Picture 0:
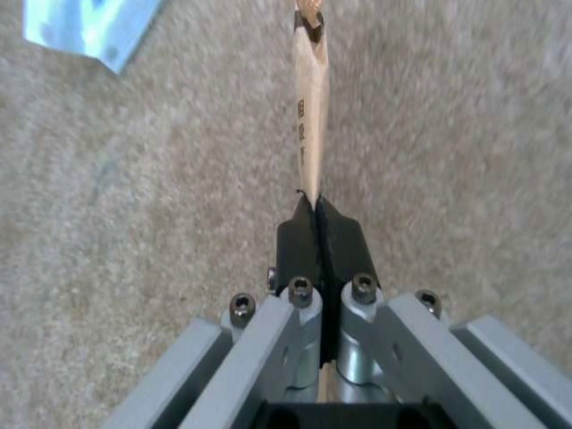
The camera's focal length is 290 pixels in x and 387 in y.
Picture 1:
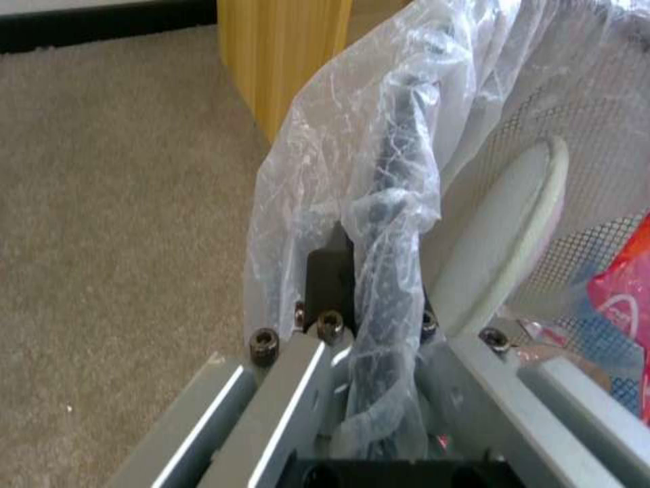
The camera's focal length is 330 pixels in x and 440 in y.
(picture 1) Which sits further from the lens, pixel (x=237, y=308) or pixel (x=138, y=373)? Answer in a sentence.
Between pixel (x=138, y=373) and pixel (x=237, y=308), the greater distance from the camera belongs to pixel (x=237, y=308).
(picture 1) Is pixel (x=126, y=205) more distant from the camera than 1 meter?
No
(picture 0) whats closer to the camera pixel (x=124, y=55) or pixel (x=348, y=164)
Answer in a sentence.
Between pixel (x=124, y=55) and pixel (x=348, y=164), the one closer to the camera is pixel (x=348, y=164).
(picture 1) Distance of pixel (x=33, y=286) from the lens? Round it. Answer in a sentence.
From the look of it, pixel (x=33, y=286) is 0.42 meters from the camera.
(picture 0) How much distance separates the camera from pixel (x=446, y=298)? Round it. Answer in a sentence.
Seen from the camera, pixel (x=446, y=298) lies at a depth of 0.13 meters.
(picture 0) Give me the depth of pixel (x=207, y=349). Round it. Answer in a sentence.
In camera coordinates, pixel (x=207, y=349) has a depth of 0.07 meters.
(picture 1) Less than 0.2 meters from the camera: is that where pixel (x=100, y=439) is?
No
